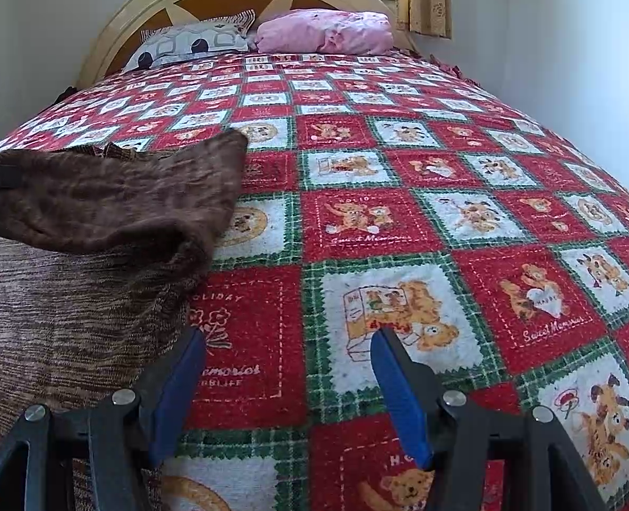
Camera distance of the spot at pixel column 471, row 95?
63.0 cm
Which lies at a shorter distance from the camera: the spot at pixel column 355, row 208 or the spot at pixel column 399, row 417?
the spot at pixel column 399, row 417
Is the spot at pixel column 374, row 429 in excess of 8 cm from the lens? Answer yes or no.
yes
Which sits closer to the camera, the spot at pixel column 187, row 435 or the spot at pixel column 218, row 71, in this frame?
the spot at pixel column 187, row 435
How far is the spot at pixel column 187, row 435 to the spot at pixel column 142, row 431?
6.1 cm
